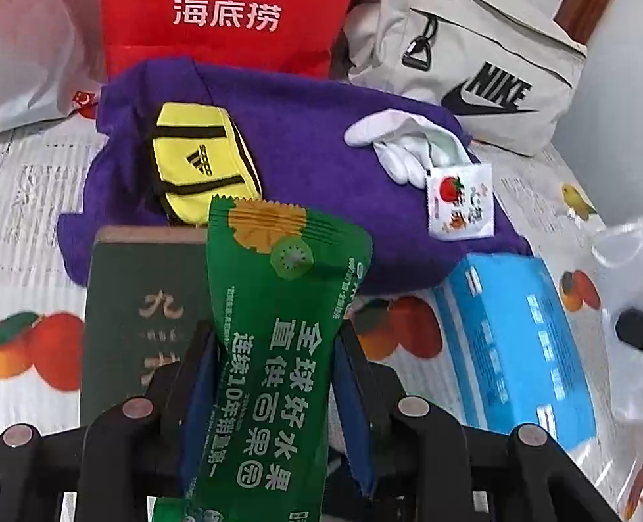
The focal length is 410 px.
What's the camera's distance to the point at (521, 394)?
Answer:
0.23 m
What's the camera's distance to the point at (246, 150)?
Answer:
0.30 m
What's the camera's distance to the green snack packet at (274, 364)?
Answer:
0.11 m
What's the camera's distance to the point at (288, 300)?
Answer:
0.11 m
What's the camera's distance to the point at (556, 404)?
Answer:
0.22 m
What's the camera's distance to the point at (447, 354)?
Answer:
0.29 m
